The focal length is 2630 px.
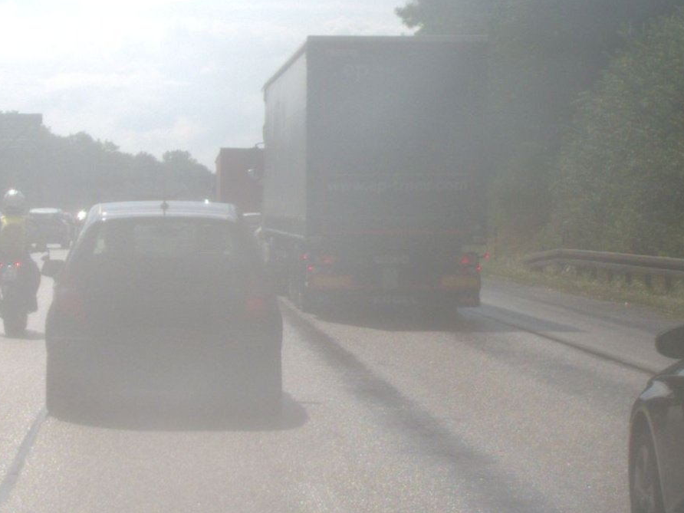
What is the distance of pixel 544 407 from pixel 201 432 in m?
3.26

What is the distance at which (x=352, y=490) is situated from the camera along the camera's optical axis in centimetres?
1413

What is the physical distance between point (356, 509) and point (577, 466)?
265 cm

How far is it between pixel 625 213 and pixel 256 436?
49588 millimetres

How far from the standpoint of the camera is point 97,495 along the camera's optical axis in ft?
45.4

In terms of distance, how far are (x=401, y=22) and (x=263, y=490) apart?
75.8 ft

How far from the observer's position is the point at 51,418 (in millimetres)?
18232

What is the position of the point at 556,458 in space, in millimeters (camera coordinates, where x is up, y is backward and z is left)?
(-1229, -16240, -1314)

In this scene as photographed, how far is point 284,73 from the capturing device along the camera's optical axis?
121 ft

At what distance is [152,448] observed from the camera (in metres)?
16.6

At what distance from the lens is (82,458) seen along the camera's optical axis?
1595 cm

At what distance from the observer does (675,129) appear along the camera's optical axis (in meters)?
63.2

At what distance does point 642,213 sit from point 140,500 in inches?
2034

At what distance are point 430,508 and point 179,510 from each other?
1.35m

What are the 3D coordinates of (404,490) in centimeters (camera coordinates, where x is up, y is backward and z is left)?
(-126, -1425, -34)

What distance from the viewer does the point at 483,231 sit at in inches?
1453

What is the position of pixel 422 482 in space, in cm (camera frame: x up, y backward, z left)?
(-124, -1452, -45)

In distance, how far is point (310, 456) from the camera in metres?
16.0
